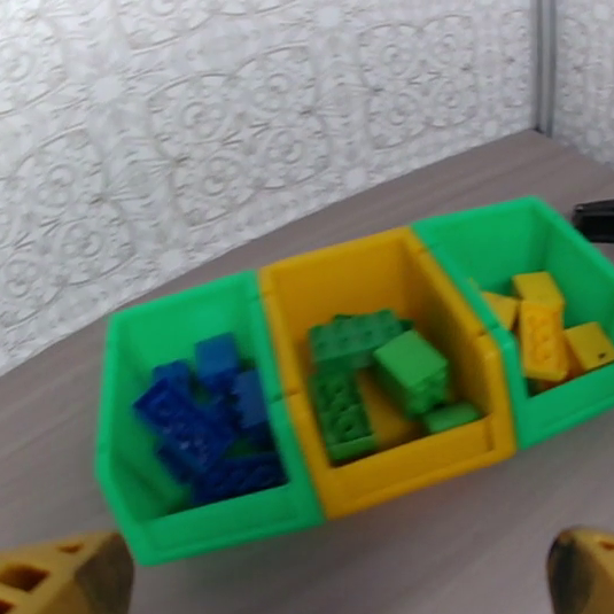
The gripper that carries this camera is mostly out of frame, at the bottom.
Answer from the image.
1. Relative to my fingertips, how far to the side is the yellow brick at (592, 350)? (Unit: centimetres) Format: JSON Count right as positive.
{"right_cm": 18.6}
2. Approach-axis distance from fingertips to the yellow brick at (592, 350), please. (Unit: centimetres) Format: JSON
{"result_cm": 20.4}
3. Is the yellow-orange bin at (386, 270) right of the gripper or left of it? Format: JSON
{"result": "right"}
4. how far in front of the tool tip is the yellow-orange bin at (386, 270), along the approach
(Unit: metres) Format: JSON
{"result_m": 0.292}
